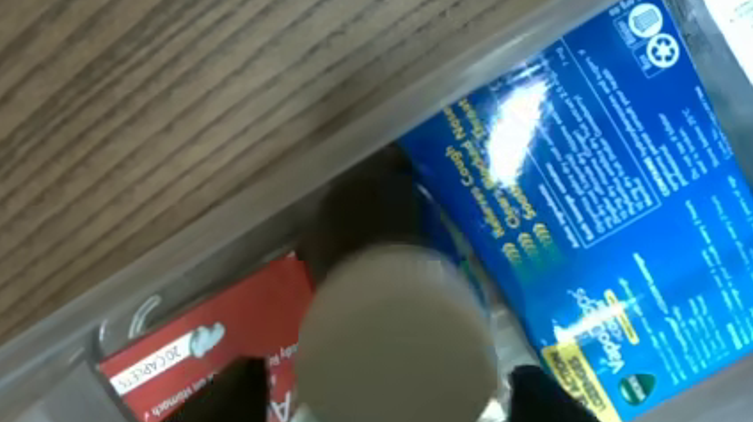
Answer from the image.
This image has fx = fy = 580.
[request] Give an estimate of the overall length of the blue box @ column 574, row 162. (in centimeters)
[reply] Roughly 10.6 cm at its longest.
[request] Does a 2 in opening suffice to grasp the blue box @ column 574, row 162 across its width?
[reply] no
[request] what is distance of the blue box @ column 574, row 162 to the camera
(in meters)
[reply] I'd estimate 0.156 m.
